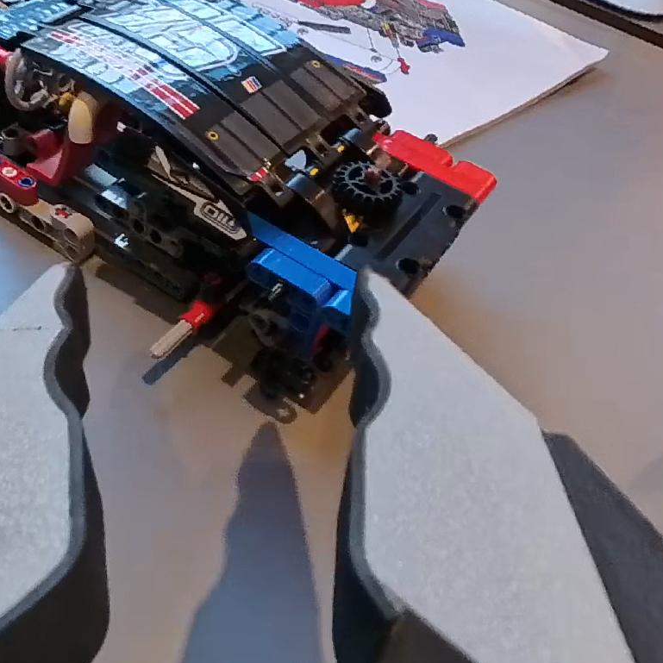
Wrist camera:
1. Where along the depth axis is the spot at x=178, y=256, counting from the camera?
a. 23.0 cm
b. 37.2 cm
a
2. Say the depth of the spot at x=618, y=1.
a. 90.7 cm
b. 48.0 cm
b
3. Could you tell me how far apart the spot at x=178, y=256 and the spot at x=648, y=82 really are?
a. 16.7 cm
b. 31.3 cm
b
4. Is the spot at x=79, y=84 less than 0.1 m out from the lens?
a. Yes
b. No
b
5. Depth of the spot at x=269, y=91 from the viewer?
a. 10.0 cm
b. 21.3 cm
b
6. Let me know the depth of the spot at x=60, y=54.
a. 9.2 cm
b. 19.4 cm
b
